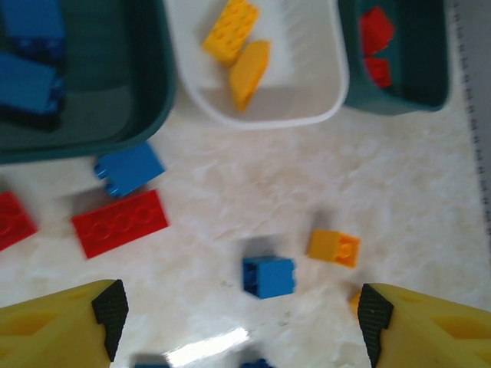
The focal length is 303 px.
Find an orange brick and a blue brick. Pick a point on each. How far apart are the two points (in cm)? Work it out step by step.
Orange brick: at (334, 248), depth ~ 29.3 cm
Blue brick: at (268, 276), depth ~ 26.6 cm
Difference in the image plane ~ 6.9 cm
Depth difference = 29.3 - 26.6 = 2.7 cm
Straight-line distance = sqrt(difference in the image plane**2 + depth difference**2) = sqrt(6.9**2 + 2.7**2) = 7.4 cm
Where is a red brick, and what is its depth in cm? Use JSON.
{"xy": [119, 222], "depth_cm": 22.3}
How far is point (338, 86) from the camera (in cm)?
28.6
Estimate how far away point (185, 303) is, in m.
0.26
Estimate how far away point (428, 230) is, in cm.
43.1
